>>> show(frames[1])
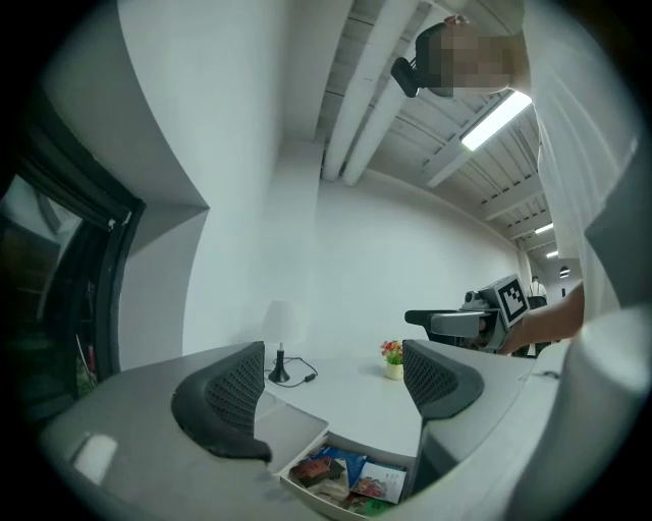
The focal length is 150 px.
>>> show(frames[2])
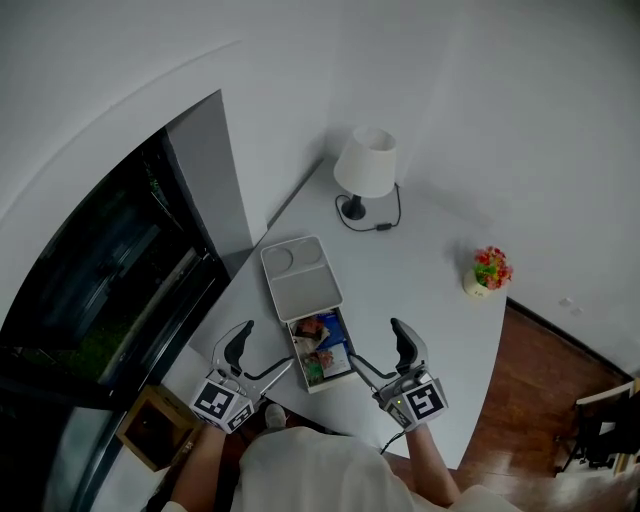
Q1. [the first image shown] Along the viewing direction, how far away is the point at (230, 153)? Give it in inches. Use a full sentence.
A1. Looking through the camera, the point at (230, 153) is about 15.7 in away.

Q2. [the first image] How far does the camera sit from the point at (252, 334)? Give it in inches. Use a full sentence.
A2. In camera coordinates, the point at (252, 334) has a depth of 32.8 in.

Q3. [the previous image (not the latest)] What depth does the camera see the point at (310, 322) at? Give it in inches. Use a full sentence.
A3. The distance between the lens and the point at (310, 322) is 42.2 in.

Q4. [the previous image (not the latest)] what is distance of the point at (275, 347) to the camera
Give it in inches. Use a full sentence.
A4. The point at (275, 347) lies at roughly 32.6 in from the camera.

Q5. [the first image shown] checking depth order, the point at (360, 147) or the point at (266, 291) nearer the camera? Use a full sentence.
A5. Of the two, the point at (360, 147) and the point at (266, 291), the one nearest the camera is the point at (266, 291).

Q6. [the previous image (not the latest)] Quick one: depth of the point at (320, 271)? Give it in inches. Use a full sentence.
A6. In camera coordinates, the point at (320, 271) has a depth of 47.3 in.

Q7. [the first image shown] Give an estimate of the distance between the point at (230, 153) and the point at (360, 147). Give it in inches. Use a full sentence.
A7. The point at (360, 147) lies at a distance from the point at (230, 153) of about 44.3 in.

